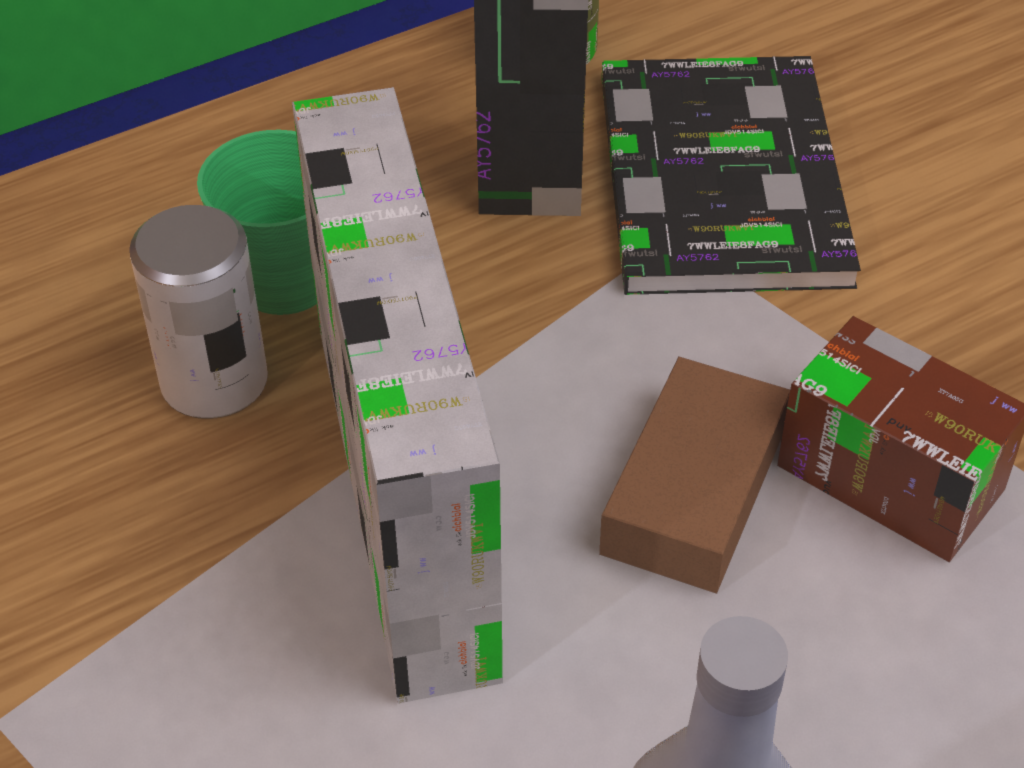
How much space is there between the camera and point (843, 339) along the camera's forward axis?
101.2 cm

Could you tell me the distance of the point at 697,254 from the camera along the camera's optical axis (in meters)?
1.14

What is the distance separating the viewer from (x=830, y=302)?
3.731 feet

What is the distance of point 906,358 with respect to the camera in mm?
1002

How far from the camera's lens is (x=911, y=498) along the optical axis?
98.5cm

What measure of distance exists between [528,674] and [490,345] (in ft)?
0.80

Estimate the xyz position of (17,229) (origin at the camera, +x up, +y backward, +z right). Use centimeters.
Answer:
(10.4, -118.5, -33.2)

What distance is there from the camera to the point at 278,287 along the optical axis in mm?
1107

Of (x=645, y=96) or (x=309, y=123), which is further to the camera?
(x=645, y=96)

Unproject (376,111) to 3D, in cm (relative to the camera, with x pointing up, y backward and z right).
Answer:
(15.0, -97.3, -7.5)

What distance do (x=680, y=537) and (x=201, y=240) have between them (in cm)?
31.7

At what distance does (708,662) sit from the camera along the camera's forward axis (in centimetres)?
60.2

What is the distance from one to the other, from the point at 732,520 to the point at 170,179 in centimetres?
48.4

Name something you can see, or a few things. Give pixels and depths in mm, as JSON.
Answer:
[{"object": "box", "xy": [694, 474], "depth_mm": 994}]

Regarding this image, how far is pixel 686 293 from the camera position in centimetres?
114.3

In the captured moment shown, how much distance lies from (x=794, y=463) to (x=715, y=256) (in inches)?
6.73

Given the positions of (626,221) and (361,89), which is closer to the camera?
(626,221)

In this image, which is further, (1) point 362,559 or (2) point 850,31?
(2) point 850,31
